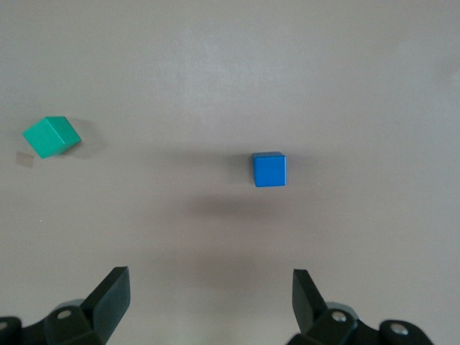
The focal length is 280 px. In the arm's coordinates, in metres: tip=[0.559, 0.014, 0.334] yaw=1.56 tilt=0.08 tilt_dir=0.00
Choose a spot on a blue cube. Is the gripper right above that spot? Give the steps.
Blue cube: pixel (269, 169)
Going straight down, the gripper lands at: (223, 169)
Gap right in the picture: about 0.075 m
Gap up in the picture: about 0.007 m
Picture right, in the arm's axes = (cos(yaw), sin(yaw)) = (cos(1.56), sin(1.56)) = (0.011, 1.000)
Picture up, in the arm's axes = (-sin(yaw), cos(yaw)) = (-1.000, 0.011)
Move = gap right * picture right + gap up * picture up = 0.075 * (0.011, 1.000) + 0.007 * (-1.000, 0.011) = (-0.006, 0.075) m
New position = tip + move = (0.559, 0.014) + (-0.006, 0.075) = (0.553, 0.089) m
Distance to move = sqrt((-0.006)^2 + 0.075^2) = 0.075 m
Lined up (within 0.02 m)? 0.075 >= 0.02, so no
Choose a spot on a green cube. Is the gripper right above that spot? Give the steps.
Green cube: pixel (51, 136)
Going straight down, the gripper lands at: (223, 169)
Gap right in the picture: about -0.266 m
Gap up in the picture: about 0.067 m
Picture right, in the arm's axes = (cos(yaw), sin(yaw)) = (cos(1.56), sin(1.56)) = (0.011, 1.000)
Picture up, in the arm's axes = (-sin(yaw), cos(yaw)) = (-1.000, 0.011)
Move = gap right * picture right + gap up * picture up = -0.266 * (0.011, 1.000) + 0.067 * (-1.000, 0.011) = (-0.070, -0.265) m
New position = tip + move = (0.559, 0.014) + (-0.070, -0.265) = (0.489, -0.251) m
Distance to move = sqrt((-0.070)^2 + (-0.265)^2) = 0.274 m
Lined up (within 0.02 m)? 0.274 >= 0.02, so no
